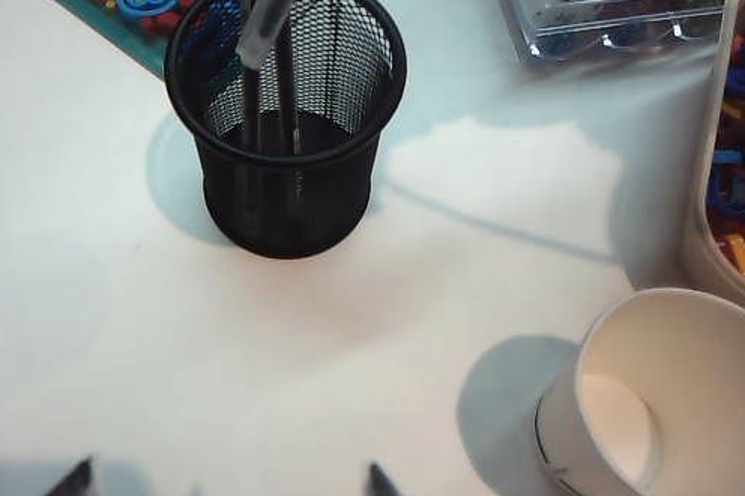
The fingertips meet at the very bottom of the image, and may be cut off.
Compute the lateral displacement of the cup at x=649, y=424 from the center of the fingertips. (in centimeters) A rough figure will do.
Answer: 16 centimeters right.
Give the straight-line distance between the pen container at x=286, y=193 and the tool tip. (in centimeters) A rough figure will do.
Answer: Around 19 centimeters.
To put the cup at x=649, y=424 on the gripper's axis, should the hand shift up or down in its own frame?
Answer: Down.
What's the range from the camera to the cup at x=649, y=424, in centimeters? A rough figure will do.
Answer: Around 29 centimeters.
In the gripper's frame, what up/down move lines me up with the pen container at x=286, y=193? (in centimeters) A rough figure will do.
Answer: 5 centimeters down.
